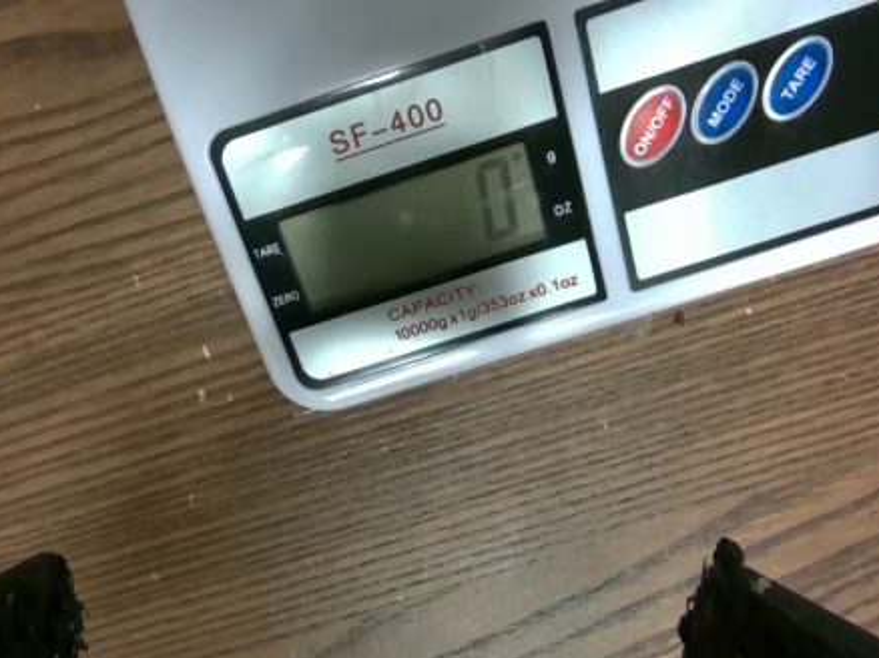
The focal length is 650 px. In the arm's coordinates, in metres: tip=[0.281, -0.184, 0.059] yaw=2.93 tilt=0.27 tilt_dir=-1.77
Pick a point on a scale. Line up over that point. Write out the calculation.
Scale: pixel (500, 171)
Spot straight below the gripper: (395, 450)
Error right in the image ≈ 0.021 m
Error up in the image ≈ 0.065 m
Image right, in the arm's axes = (cos(yaw), sin(yaw)) = (cos(2.93), sin(2.93)) = (-0.978, 0.210)
Image up, in the arm's axes = (-sin(yaw), cos(yaw)) = (-0.210, -0.978)
Move = error right × image right + error up × image up = 0.021 × (-0.978, 0.210) + 0.065 × (-0.210, -0.978) = (-0.034, -0.059) m
Goal = tip + move = (0.281, -0.184) + (-0.034, -0.059) = (0.247, -0.243) m
Length of the move = √((-0.034)² + (-0.059)²) = 0.068 m
Already lined up (within 0.02 m)? 0.068 ≥ 0.02, so no
